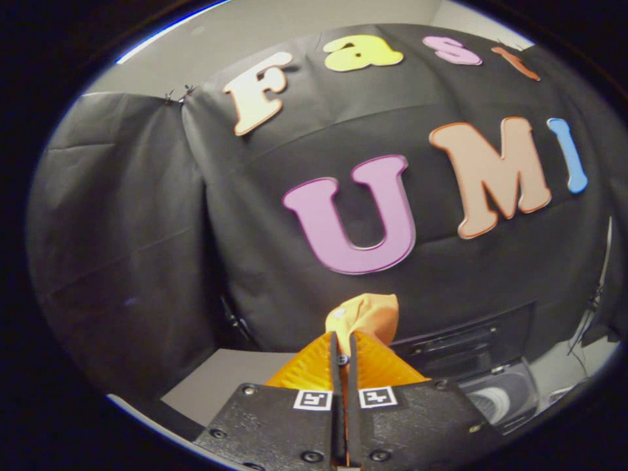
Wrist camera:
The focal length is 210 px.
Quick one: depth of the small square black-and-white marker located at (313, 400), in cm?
5.7 cm

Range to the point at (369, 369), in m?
0.083 m

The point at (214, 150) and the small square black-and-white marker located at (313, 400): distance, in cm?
70.1 cm

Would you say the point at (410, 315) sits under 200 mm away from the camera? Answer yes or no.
no

